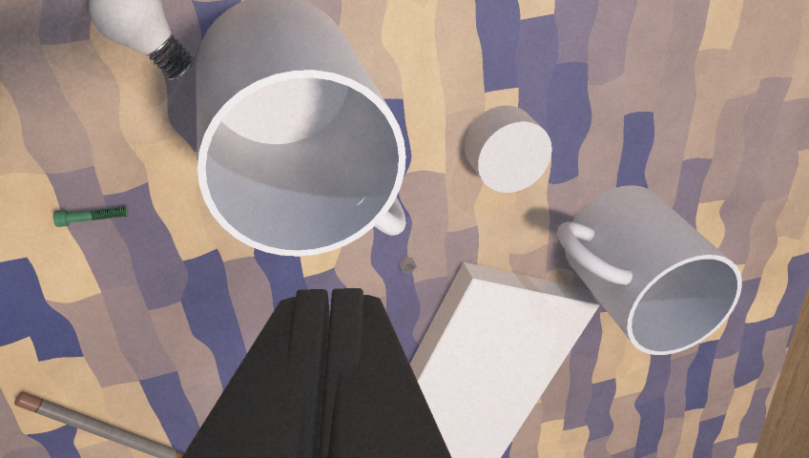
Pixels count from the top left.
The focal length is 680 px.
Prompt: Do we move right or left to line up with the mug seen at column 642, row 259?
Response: Looks like right.

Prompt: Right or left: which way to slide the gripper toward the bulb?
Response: Left, that's it.

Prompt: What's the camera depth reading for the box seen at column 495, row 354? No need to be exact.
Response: The camera is 0.50 metres from the box.

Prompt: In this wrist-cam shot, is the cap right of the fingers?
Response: yep

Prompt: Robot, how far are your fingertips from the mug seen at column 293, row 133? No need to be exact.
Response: 0.28 metres from the fingertips.

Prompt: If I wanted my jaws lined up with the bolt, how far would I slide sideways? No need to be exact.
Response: It comes to 0.16 metres to the left.

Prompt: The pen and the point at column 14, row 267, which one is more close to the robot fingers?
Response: Looks like the point at column 14, row 267.

